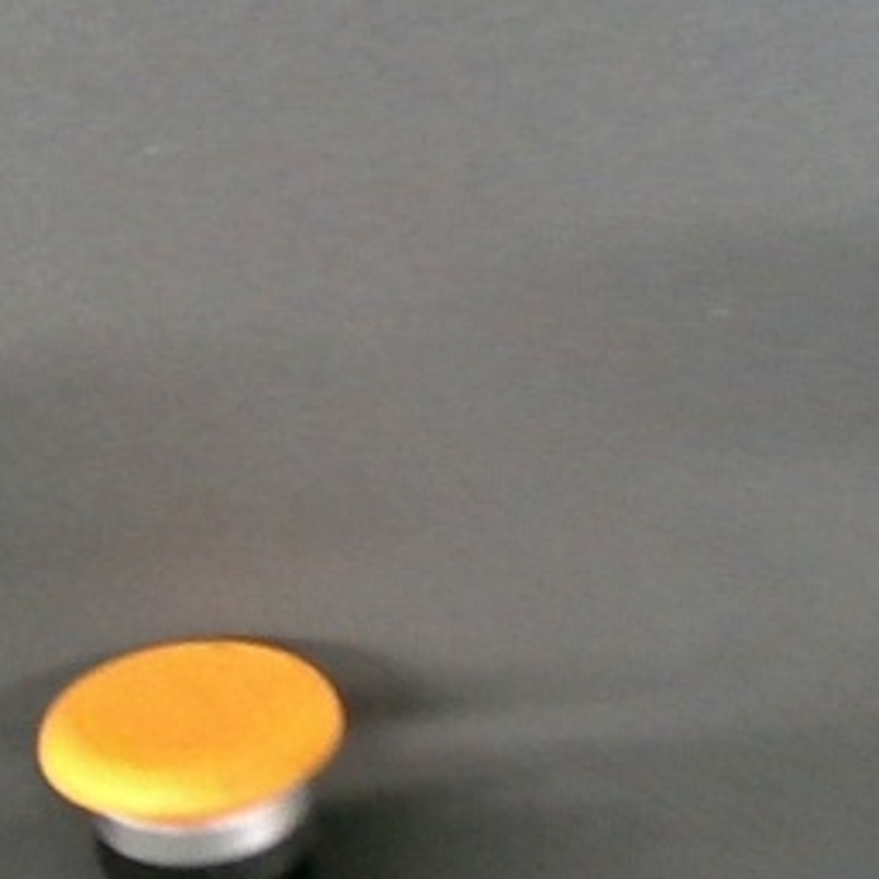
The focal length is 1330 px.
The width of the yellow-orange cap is 40 mm.
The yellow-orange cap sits 174 mm from the camera.
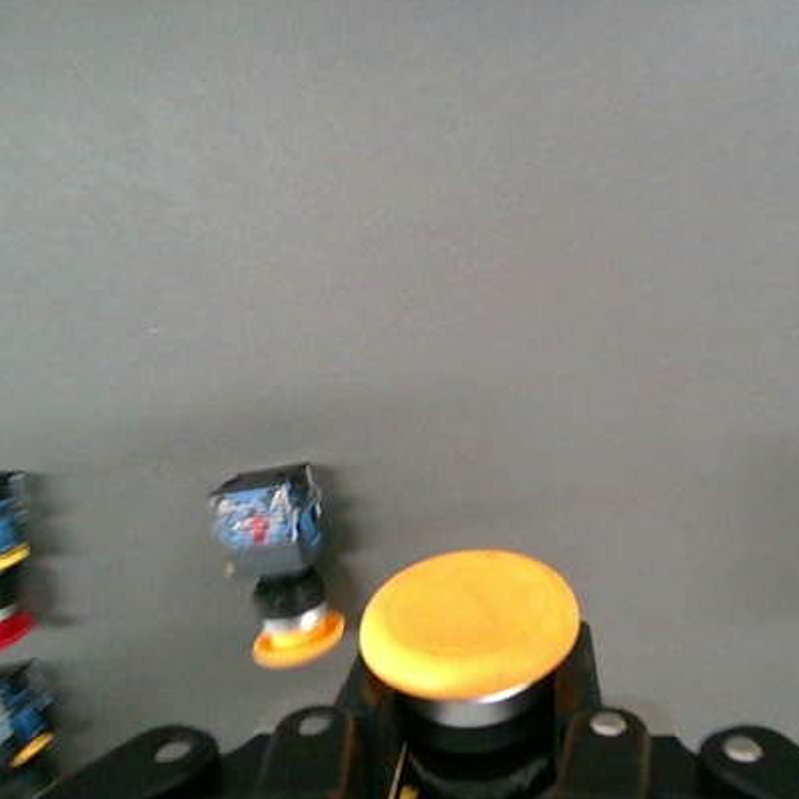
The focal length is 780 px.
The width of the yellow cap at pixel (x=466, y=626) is 39 mm.
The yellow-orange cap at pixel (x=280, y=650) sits 331 mm from the camera.
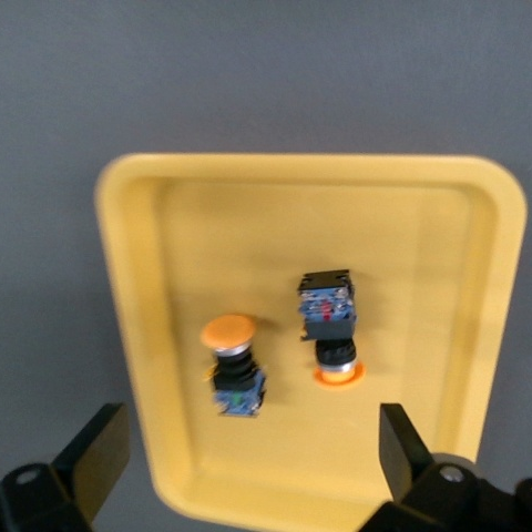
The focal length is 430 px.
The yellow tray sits 311 mm from the camera.
